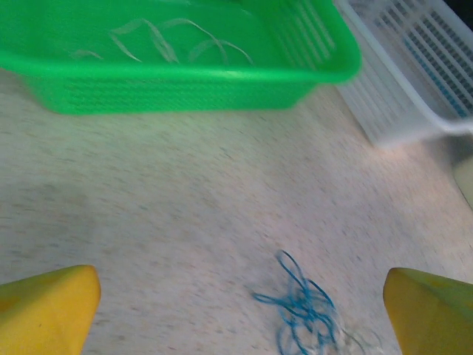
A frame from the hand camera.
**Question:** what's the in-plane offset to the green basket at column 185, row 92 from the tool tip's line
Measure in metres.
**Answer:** 0.054 to the left / 0.020 up

